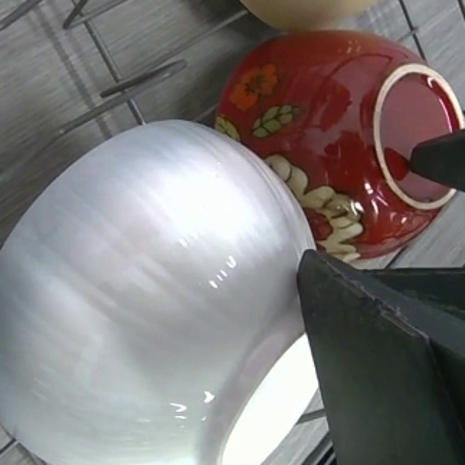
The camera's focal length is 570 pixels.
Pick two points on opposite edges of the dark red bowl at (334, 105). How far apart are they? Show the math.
Real size ≈ 10.0 cm
Edge pixels: (275, 39), (431, 220)
Size in pixels = √((431 - 275)² + (220 - 39)²) = 239 px
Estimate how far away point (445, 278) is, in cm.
14.4
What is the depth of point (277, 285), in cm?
14.4
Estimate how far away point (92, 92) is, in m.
0.244
